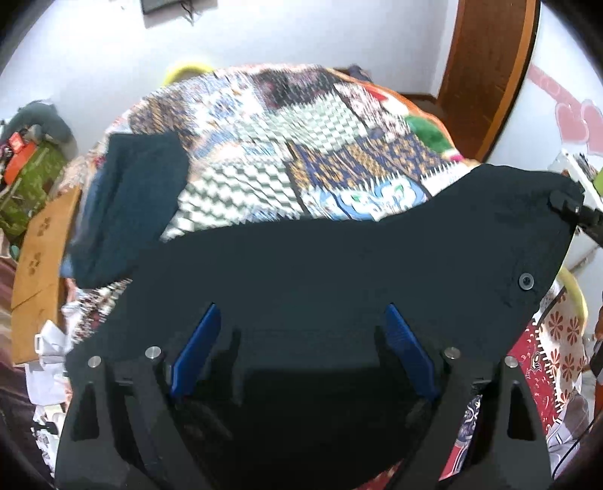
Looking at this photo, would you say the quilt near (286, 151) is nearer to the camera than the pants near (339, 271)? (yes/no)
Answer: no
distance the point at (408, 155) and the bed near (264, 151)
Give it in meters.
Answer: around 0.241 meters
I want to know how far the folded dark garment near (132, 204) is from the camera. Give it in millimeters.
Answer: around 314 millimeters
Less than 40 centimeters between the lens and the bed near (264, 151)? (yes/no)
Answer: yes
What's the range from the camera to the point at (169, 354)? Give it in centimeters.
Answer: around 6.8 centimeters
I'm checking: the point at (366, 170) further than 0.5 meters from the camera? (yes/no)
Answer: no
